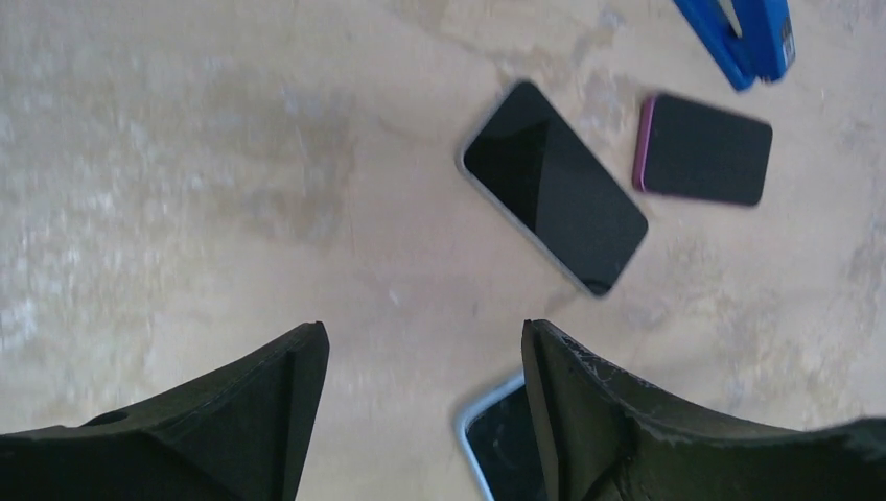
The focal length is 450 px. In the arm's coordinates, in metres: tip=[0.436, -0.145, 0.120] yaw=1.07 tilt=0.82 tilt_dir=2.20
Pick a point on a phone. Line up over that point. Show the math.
Phone: at (530, 166)
Going straight down, the gripper lands at: (353, 281)
Error right in the image ≈ 0.107 m
Error up in the image ≈ 0.065 m
Image right, in the arm's axes = (cos(yaw), sin(yaw)) = (cos(1.07), sin(1.07)) = (0.480, 0.877)
Image up, in the arm's axes = (-sin(yaw), cos(yaw)) = (-0.877, 0.480)
Move = error right × image right + error up × image up = 0.107 × (0.480, 0.877) + 0.065 × (-0.877, 0.480) = (-0.006, 0.125) m
Goal = tip + move = (0.436, -0.145) + (-0.006, 0.125) = (0.430, -0.020) m
Distance to move = √((-0.006)² + 0.125²) = 0.125 m
Lined up already (within 0.02 m)? 0.125 ≥ 0.02, so no
